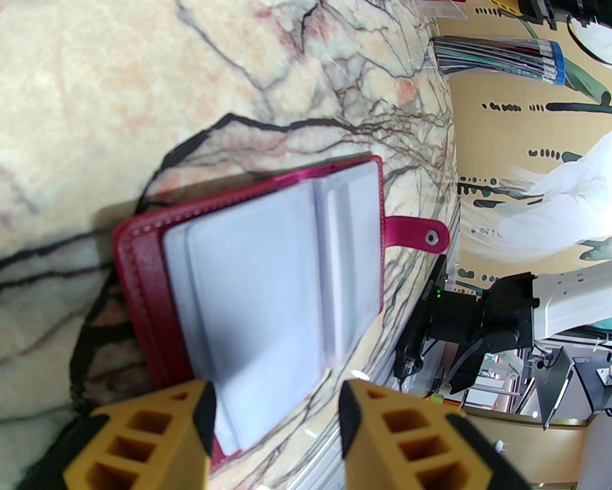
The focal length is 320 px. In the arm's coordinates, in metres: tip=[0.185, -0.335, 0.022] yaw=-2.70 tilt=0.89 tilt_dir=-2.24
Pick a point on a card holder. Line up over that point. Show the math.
Card holder: at (139, 267)
Going straight down, the gripper lands at: (237, 371)
Offset right in the image ≈ -0.030 m
Offset up in the image ≈ 0.041 m
Image right, in the arm's axes = (cos(yaw), sin(yaw)) = (cos(-2.70), sin(-2.70)) = (-0.904, -0.427)
Image up, in the arm's axes = (-sin(yaw), cos(yaw)) = (0.427, -0.904)
Move = offset right × image right + offset up × image up = -0.030 × (-0.904, -0.427) + 0.041 × (0.427, -0.904) = (0.045, -0.024) m
Target = tip + move = (0.185, -0.335) + (0.045, -0.024) = (0.230, -0.359) m
Distance to move = √(0.045² + (-0.024)²) = 0.051 m
Already lined up (within 0.02 m)? 0.051 ≥ 0.02, so no
